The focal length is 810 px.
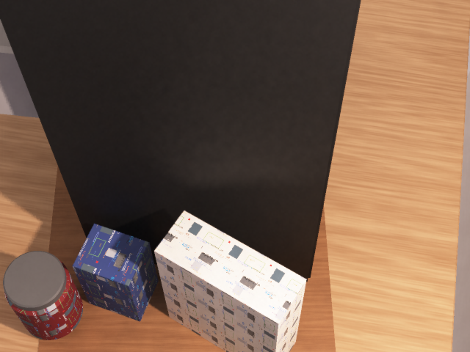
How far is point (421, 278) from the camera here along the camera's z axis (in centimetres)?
109.8

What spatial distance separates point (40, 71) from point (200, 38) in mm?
168

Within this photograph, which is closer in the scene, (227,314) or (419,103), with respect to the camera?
(227,314)

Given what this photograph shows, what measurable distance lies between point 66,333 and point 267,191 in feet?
1.159

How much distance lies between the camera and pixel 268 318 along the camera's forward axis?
0.852 m

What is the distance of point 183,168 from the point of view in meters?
0.870

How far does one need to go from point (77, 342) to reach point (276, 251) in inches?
11.26

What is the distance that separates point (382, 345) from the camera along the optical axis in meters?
1.053

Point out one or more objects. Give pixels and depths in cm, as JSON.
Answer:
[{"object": "box", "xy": [228, 289], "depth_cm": 86.5}]

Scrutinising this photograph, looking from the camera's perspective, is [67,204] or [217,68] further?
[67,204]

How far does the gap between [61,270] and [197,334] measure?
201 millimetres

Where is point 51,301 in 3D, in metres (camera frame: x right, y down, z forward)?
(-0.218, 0.150, 0.966)

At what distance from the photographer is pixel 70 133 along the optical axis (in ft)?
2.751

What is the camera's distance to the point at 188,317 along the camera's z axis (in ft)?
3.357

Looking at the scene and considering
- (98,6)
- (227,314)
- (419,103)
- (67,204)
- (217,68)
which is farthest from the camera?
(419,103)

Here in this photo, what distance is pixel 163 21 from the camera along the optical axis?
26.13 inches

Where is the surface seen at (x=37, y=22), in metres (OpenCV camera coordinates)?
(-0.166, -0.130, 0.686)

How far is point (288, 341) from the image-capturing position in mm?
984
